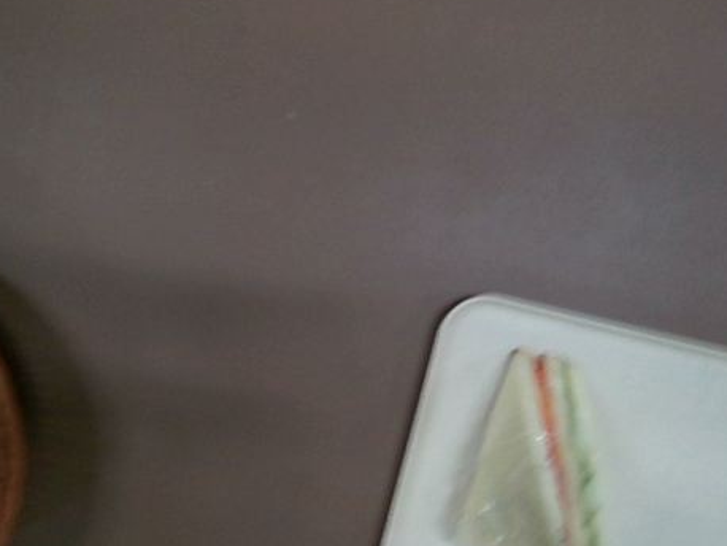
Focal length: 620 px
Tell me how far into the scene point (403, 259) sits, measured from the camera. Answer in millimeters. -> 429mm.
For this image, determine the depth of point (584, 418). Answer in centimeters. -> 43.0cm.
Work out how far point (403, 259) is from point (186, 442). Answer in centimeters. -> 20.4cm.
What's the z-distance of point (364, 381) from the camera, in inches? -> 17.0in.
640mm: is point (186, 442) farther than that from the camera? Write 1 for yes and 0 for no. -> 0
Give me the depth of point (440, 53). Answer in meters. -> 0.426m.
